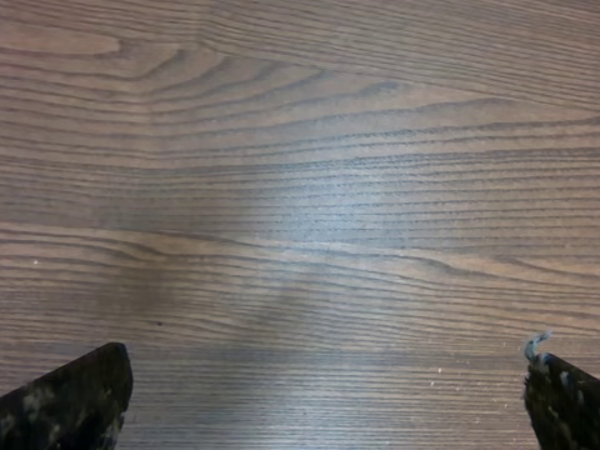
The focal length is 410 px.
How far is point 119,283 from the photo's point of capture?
264mm

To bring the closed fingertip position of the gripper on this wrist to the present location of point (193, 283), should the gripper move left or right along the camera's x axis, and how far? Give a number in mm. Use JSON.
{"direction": "left", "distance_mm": 76}

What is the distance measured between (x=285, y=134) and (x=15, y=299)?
0.638 feet

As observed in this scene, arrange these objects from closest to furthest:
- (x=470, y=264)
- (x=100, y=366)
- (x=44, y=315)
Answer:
1. (x=100, y=366)
2. (x=44, y=315)
3. (x=470, y=264)

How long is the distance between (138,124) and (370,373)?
226mm

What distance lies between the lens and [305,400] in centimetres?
27.2

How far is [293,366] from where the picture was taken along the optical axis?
0.893ft

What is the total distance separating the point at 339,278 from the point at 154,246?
122 millimetres

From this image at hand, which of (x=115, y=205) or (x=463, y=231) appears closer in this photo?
(x=115, y=205)

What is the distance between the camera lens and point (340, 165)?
281 mm

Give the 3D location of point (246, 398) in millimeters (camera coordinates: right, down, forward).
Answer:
(-34, 113, 269)

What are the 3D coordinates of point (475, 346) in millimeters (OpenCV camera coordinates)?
(128, 89, 285)

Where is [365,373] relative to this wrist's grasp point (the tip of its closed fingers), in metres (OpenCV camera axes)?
(0.038, 0.068, 0.182)

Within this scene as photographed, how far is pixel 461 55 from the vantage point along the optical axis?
0.960 ft

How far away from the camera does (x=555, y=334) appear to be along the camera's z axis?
0.957ft

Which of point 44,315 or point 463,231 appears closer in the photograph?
point 44,315

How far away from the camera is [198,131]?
10.73 inches

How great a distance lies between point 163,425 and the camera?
26.4 centimetres

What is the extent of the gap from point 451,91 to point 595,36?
13.7 centimetres

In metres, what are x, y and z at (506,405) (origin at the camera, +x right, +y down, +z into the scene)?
(0.153, 0.134, 0.286)

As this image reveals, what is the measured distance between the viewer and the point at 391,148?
0.285 meters

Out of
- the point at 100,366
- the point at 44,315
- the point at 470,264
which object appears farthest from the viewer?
the point at 470,264

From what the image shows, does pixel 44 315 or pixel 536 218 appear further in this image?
pixel 536 218

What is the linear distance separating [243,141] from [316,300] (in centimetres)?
11.7

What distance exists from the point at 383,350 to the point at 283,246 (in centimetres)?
10.0

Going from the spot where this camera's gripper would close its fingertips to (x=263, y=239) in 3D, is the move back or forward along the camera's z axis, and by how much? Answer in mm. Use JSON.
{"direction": "forward", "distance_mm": 179}

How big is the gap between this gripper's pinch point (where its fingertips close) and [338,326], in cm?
18.6
